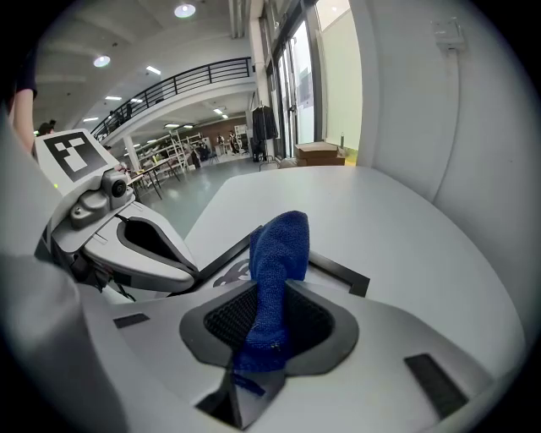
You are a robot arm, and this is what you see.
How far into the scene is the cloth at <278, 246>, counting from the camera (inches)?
About 4.4 in
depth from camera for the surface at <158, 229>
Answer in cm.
About 11.2 cm
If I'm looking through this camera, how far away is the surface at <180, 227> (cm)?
About 165.4 cm
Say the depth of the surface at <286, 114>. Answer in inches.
About 84.5 in
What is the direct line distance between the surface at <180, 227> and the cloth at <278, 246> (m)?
About 2.045 m
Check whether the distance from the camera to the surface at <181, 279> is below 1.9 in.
Nope
